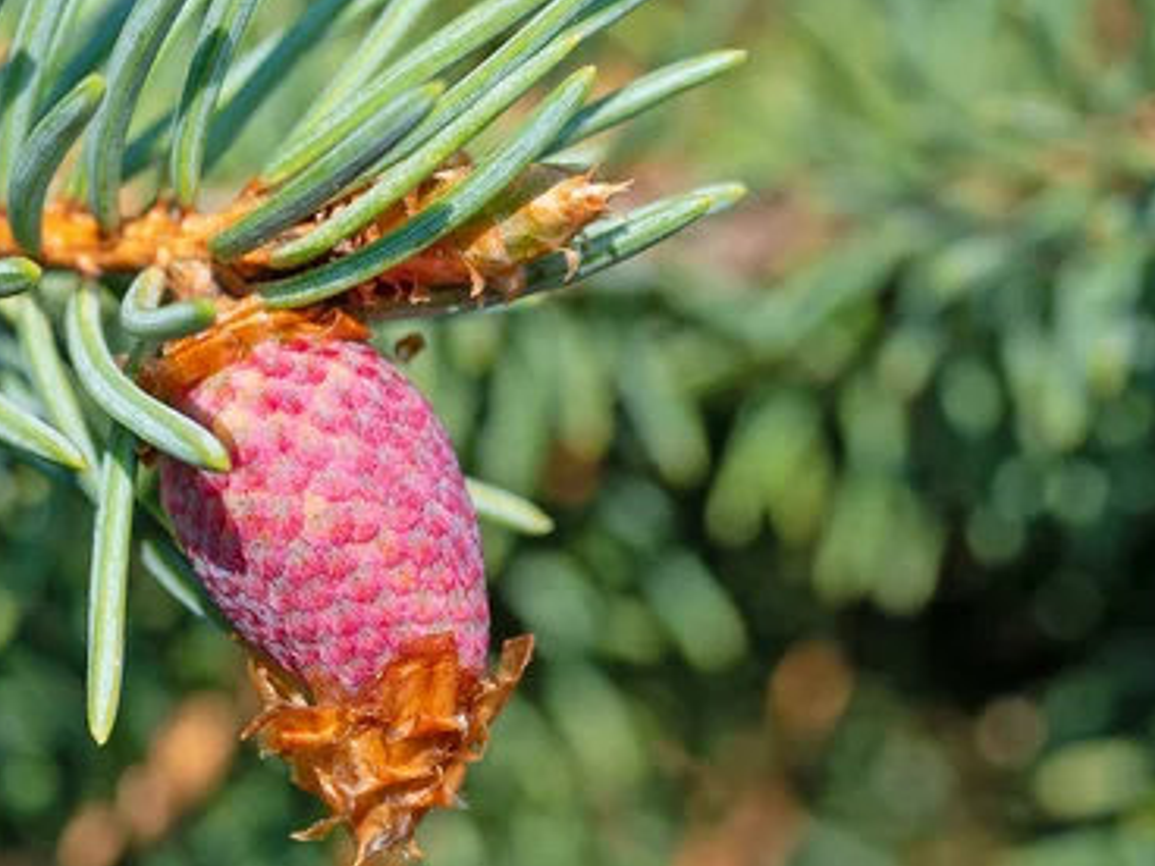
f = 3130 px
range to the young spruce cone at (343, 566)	13.0 centimetres
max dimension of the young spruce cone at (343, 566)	2.4 centimetres
